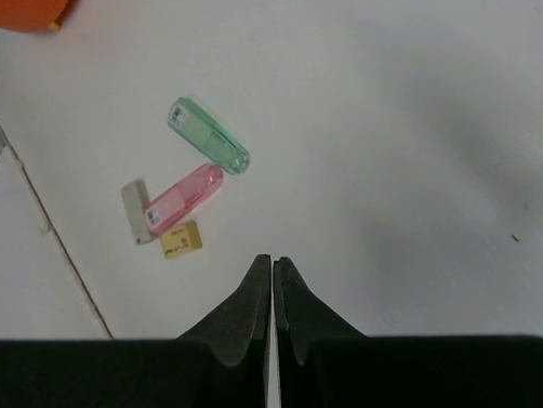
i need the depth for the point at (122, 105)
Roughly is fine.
16 in
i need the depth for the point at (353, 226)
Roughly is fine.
11 in
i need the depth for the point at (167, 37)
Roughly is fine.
14 in
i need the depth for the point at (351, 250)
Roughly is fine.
11 in
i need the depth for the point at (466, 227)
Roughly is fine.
9 in
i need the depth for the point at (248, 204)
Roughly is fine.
13 in
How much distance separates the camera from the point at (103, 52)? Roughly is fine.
16 in
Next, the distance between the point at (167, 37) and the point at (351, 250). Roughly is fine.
9 in
